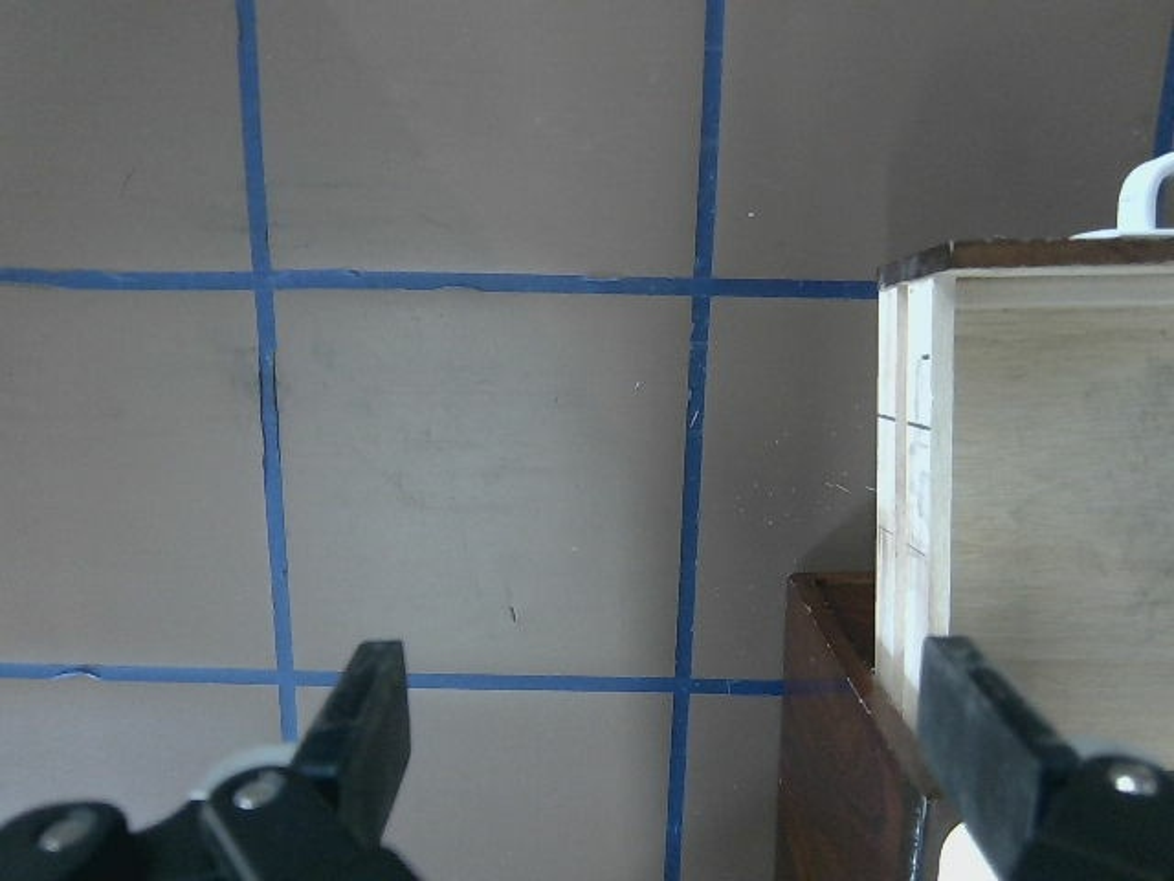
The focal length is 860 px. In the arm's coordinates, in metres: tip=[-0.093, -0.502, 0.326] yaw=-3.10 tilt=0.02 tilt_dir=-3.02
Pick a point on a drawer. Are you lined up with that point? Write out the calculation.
Drawer: pixel (1028, 478)
Spot straight below the gripper: (625, 388)
Gap right in the picture ≈ 0.170 m
Gap up in the picture ≈ -0.024 m
Picture right, in the arm's axes = (cos(yaw), sin(yaw)) = (cos(-3.10), sin(-3.10)) = (-0.999, -0.042)
Picture up, in the arm's axes = (-sin(yaw), cos(yaw)) = (0.042, -0.999)
Move = gap right × picture right + gap up × picture up = 0.170 × (-0.999, -0.042) + (-0.024) × (0.042, -0.999) = (-0.171, 0.017) m
Goal = tip + move = (-0.093, -0.502) + (-0.171, 0.017) = (-0.264, -0.485) m
Distance to move = √((-0.171)² + 0.017²) = 0.172 m
Lined up (within 0.02 m)? 0.172 ≥ 0.02, so no
